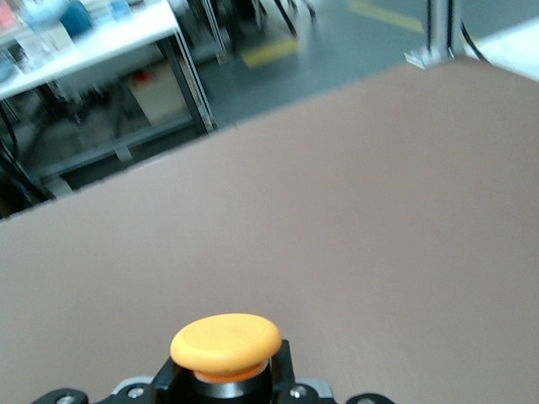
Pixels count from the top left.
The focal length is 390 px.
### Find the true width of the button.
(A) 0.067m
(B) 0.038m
(B)

